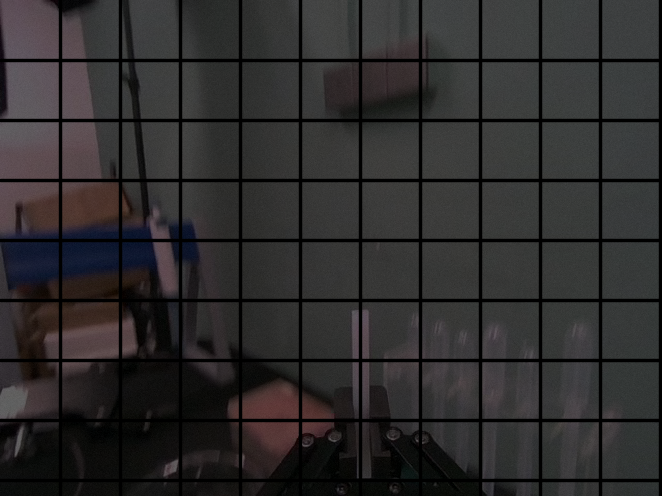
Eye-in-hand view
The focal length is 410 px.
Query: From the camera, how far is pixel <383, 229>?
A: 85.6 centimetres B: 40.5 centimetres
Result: A
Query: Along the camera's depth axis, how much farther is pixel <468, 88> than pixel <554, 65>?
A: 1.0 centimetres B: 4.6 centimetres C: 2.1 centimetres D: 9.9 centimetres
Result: D
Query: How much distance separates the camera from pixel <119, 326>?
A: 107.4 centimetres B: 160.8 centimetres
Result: B
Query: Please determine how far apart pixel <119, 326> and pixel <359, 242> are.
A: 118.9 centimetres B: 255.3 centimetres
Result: A
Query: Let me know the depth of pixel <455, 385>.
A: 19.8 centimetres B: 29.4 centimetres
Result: B
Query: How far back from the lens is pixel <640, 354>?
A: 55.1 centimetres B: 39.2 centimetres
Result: A
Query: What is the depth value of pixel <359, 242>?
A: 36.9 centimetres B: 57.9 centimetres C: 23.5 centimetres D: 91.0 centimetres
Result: D
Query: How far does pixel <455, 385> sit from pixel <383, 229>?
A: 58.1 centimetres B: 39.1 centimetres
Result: A
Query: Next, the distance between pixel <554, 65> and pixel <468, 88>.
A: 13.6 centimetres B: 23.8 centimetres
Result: A
